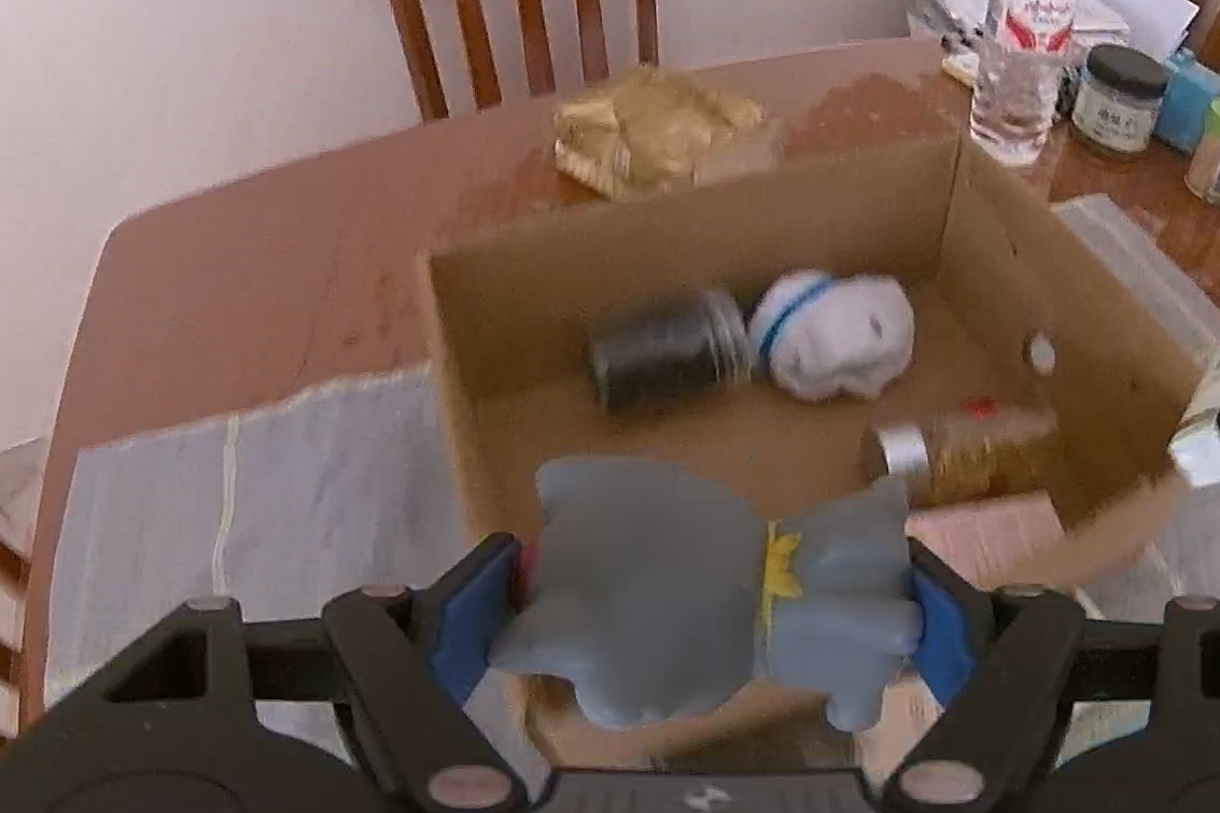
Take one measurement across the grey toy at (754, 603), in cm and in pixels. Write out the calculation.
Physical size: about 6.3 cm
Opposite edges: (529, 584), (921, 618)
Apparent size = sqrt((921 - 529)^2 + (618 - 584)^2) = 393 px
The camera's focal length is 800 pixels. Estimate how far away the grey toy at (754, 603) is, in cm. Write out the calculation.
Depth = focal length * physical size / apparent size = 800 * 6.3 / 393 = 12.8 cm
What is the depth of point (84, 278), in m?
1.025
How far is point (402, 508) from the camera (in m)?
0.363
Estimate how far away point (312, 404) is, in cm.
40.8
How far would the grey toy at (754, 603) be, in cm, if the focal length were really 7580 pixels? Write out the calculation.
Depth = focal length * physical size / apparent size = 7580 * 6.3 / 393 = 121.5 cm
